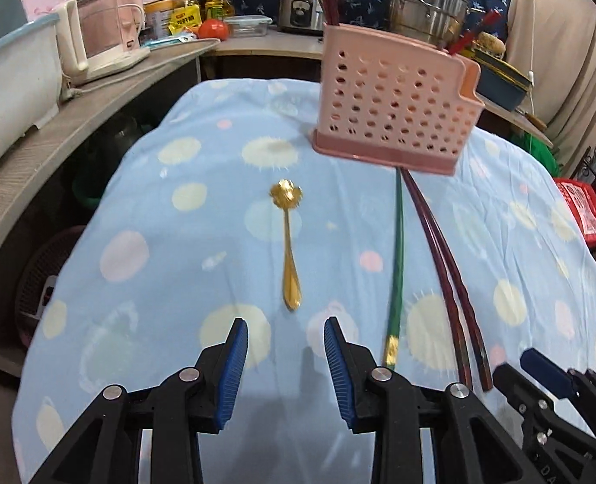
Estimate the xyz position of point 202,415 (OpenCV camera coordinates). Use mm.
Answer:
(-26, 49, 59)

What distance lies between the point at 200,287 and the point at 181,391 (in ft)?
0.39

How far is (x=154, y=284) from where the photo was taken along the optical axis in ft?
0.57

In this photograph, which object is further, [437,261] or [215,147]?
[215,147]

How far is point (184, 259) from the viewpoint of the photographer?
0.620 feet

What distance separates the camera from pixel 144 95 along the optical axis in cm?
48.5

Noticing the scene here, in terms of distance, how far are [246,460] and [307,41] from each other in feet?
2.97

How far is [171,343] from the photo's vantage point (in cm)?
14.9

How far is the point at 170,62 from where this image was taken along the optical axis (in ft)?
1.18

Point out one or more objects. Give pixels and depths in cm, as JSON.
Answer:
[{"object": "gold spoon", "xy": [288, 242], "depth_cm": 21.0}, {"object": "green chopstick", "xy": [396, 259], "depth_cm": 20.5}, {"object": "upright pink perforated holder", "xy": [392, 103], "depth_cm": 23.4}]

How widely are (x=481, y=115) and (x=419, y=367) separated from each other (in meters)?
0.87

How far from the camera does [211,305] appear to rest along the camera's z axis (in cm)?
17.0

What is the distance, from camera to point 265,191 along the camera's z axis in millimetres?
242

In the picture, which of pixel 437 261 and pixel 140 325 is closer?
pixel 140 325

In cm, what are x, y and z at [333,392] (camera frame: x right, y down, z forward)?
(2.2, 9.0, 14.2)

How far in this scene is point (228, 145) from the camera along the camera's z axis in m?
0.29

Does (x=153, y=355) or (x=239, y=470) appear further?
(x=153, y=355)

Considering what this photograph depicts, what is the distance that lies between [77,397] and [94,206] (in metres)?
0.48
